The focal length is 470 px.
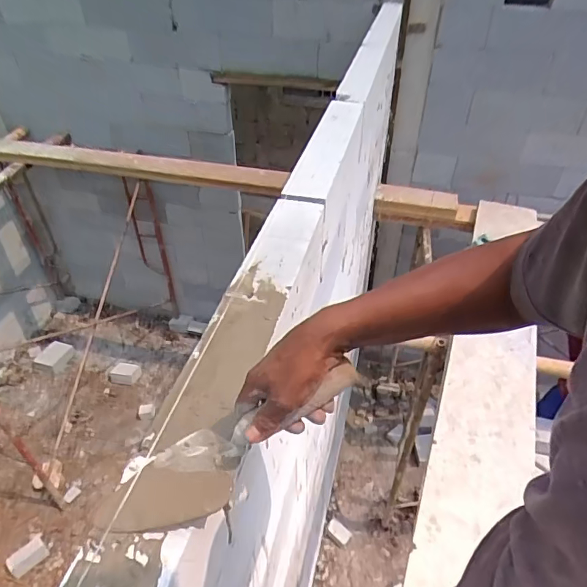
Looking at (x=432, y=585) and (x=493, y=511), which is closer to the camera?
(x=432, y=585)

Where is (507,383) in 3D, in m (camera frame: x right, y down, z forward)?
(0.785, 0.331, 1.740)

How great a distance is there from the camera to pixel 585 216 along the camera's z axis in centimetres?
27.9

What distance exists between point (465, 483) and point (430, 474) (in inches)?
4.39

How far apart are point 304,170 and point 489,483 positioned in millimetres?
1121

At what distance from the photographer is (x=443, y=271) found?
1.426 ft

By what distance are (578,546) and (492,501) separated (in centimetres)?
140.7

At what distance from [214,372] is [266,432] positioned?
0.707ft

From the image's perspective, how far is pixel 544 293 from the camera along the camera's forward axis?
0.350 m

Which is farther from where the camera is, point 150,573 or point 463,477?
point 463,477

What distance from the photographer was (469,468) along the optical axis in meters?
1.517

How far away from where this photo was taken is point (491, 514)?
1430 mm

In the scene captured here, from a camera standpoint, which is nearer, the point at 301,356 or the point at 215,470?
the point at 301,356

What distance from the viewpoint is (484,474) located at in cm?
150.5

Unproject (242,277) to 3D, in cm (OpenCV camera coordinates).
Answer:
(-8.7, -2.8, 81.5)

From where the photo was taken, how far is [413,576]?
1278mm

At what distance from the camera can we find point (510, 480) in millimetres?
1500

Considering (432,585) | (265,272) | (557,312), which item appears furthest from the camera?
(432,585)

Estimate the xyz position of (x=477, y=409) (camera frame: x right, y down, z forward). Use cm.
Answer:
(65.9, 41.7, 170.5)

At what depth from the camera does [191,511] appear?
0.486 meters

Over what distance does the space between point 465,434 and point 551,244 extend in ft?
4.758

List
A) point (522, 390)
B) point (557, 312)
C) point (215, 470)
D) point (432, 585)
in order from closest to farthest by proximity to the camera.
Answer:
point (557, 312) → point (215, 470) → point (432, 585) → point (522, 390)

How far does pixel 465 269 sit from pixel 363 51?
1.580 metres
